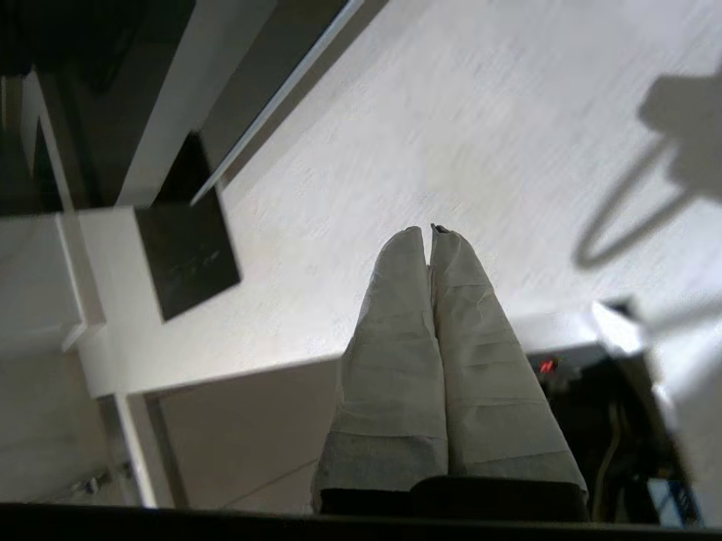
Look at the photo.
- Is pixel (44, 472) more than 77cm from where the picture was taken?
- yes
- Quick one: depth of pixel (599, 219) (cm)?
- roughly 21.3cm
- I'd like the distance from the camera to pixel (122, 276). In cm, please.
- roughly 95.3cm
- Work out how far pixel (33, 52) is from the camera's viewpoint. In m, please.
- roughly 0.246m
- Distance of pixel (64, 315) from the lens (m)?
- roughly 1.143m
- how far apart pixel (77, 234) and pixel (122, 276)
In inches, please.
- roughly 13.4in
